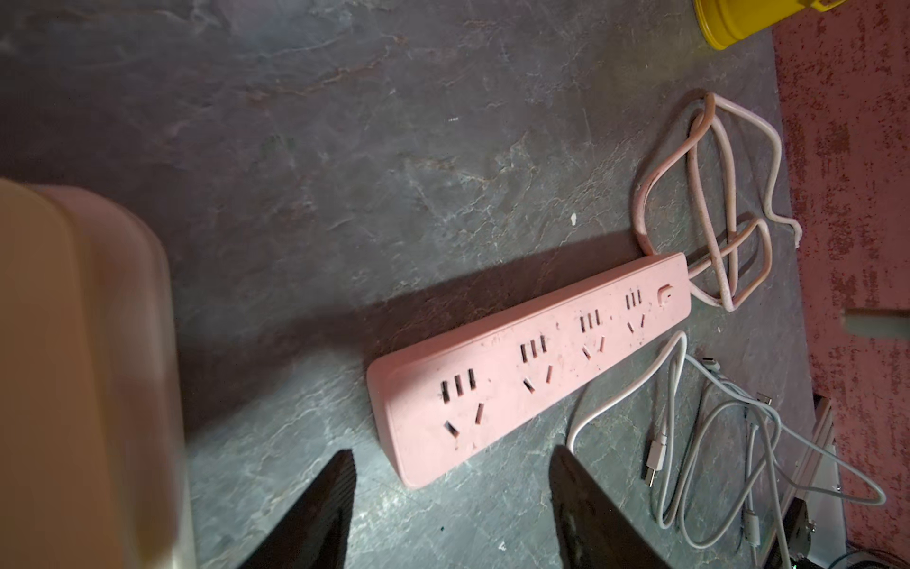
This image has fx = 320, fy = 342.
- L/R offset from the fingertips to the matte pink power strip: 2 millimeters right.
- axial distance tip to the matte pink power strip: 33 millimeters.
